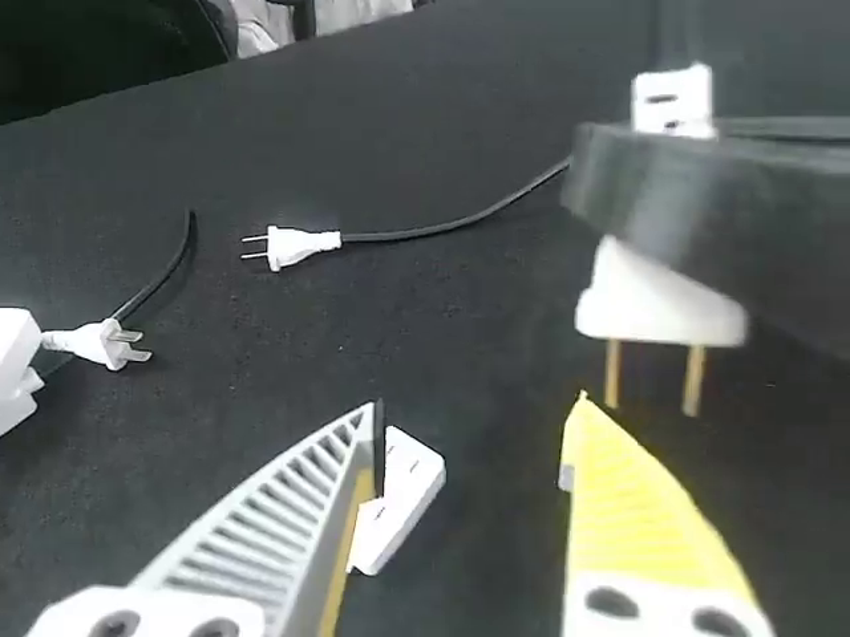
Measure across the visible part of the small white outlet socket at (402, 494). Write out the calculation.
Physical size ≈ 4.5 cm
Edge pixels: (376, 573), (419, 443)
Apparent size = √((419 - 376)² + (573 - 443)²) = 137 px
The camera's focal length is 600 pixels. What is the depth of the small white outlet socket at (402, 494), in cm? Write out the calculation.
Distance from the camera = focal length × physical size / apparent size = 600 × 4.5 / 137 = 19.7 cm
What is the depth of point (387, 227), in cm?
31.8
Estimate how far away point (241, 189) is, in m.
0.337
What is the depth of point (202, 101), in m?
0.399
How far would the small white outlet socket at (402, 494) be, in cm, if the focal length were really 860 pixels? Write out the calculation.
Distance from the camera = focal length × physical size / apparent size = 860 × 4.5 / 137 = 28.2 cm
